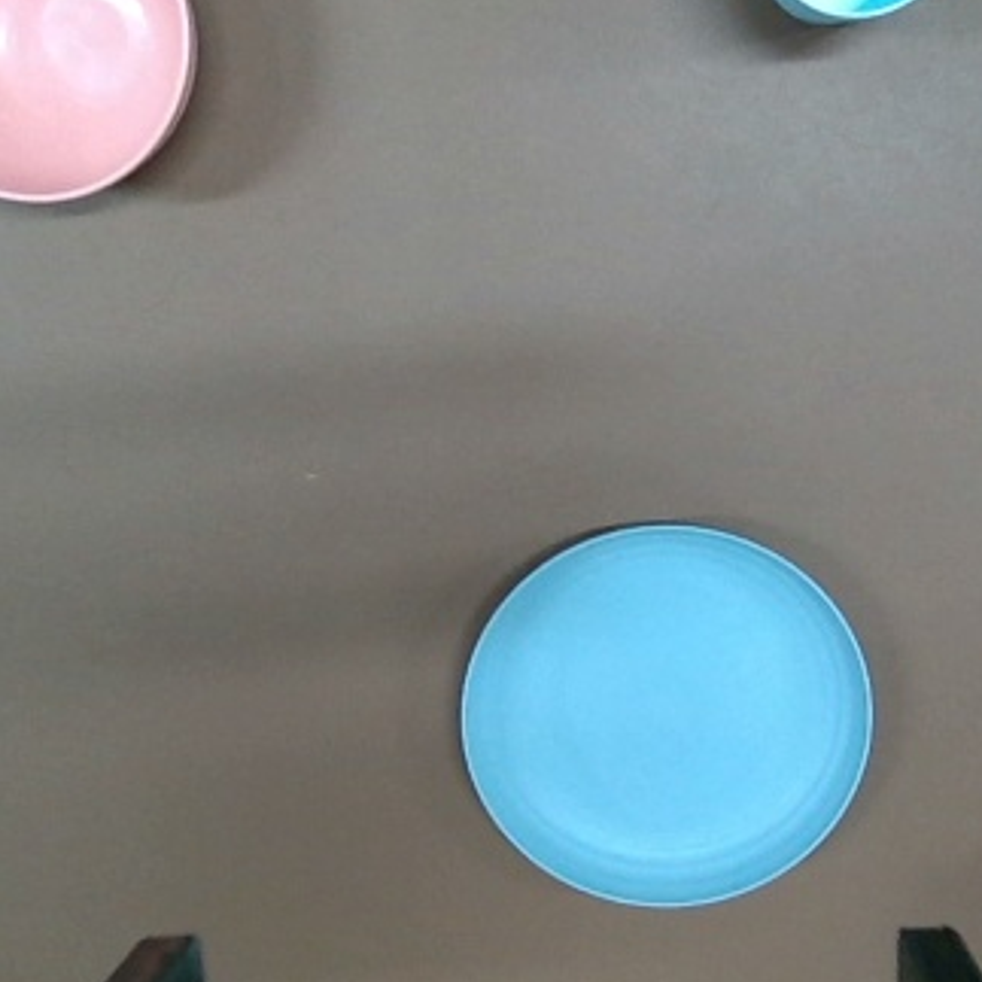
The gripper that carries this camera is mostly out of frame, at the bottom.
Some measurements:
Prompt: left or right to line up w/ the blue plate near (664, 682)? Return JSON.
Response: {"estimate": "right"}

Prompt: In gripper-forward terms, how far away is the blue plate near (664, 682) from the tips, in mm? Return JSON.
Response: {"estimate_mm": 412}

